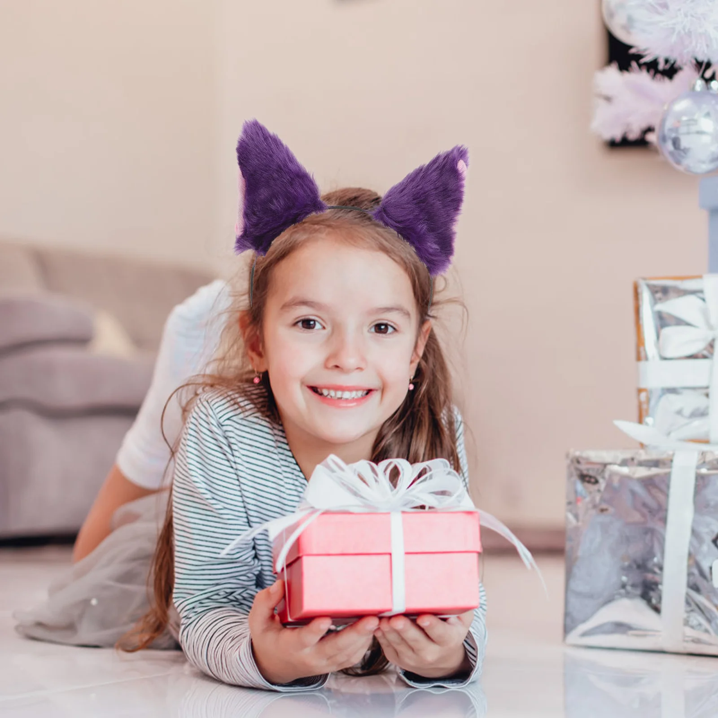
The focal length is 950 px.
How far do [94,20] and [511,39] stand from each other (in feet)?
4.72

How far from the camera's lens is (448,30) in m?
2.65

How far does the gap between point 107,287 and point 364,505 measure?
2.31 meters

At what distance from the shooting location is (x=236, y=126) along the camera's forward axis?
10.6 ft

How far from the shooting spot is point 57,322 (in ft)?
7.41

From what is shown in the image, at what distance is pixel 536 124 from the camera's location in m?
2.50

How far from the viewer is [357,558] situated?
0.75 metres

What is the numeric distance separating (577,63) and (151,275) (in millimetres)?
1479

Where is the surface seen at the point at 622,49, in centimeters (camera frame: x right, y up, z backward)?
(63, 74, -229)

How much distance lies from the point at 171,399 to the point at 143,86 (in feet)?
7.11

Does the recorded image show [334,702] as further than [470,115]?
No

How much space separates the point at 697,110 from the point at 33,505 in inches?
64.8

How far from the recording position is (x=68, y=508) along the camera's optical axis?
7.32 ft

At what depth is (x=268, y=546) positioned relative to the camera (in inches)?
39.5

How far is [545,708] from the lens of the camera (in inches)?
33.1

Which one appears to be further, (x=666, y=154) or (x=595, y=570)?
(x=666, y=154)

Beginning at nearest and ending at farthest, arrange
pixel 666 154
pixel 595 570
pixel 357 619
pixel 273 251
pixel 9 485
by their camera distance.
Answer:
1. pixel 357 619
2. pixel 273 251
3. pixel 595 570
4. pixel 666 154
5. pixel 9 485

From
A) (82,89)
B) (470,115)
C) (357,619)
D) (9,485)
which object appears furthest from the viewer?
(82,89)

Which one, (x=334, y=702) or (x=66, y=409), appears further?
(x=66, y=409)

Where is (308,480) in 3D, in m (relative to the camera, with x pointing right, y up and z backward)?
(-0.05, -0.13, -1.02)

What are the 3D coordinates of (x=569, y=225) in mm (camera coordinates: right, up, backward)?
(540, 344, -2441)

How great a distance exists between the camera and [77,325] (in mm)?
2291

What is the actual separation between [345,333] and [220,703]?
0.35 meters
